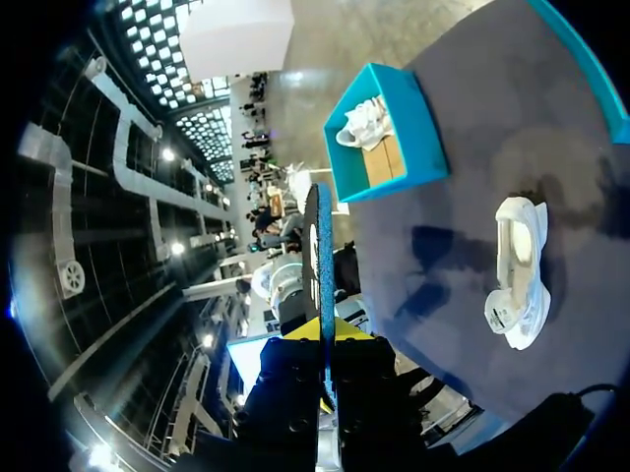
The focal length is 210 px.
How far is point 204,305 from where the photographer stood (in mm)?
6273

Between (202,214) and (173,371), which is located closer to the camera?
(173,371)

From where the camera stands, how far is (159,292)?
4438 mm

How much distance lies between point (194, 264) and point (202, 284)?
1.019m

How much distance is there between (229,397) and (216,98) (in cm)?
1074.2

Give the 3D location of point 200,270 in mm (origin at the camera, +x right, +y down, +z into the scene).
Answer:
(-4781, 1086, 6605)

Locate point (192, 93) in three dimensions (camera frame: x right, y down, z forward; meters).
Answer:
(-4.530, -4.921, 4.413)

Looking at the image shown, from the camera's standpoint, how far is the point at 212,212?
7.041 m

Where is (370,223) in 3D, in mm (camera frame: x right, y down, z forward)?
(166, -72, 808)

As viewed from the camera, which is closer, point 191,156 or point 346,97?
point 346,97

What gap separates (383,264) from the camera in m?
0.781

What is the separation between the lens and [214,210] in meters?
7.105

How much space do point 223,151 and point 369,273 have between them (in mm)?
8227

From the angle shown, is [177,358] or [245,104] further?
[245,104]

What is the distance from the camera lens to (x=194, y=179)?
6.533m

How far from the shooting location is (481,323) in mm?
370

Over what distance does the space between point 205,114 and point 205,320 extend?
7.484 meters

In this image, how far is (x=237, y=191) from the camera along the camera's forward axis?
6.973 m

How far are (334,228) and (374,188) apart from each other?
2.949 meters

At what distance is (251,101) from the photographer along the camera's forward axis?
5745 millimetres

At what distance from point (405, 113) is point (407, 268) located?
0.471m

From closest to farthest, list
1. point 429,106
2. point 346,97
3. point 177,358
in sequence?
point 429,106, point 346,97, point 177,358

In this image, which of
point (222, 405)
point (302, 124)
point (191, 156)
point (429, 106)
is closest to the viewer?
point (429, 106)
